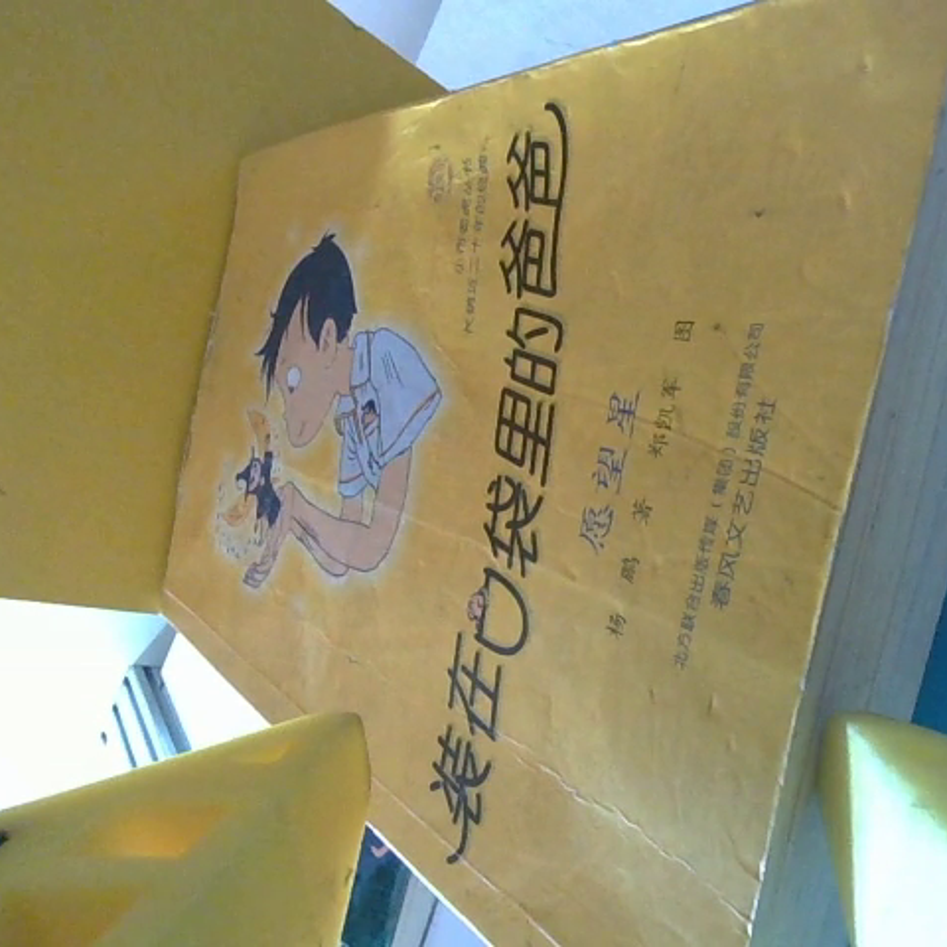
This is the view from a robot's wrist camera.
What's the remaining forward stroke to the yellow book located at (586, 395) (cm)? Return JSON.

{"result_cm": 4.5}

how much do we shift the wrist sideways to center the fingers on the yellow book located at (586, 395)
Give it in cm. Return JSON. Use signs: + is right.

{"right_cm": -0.1}

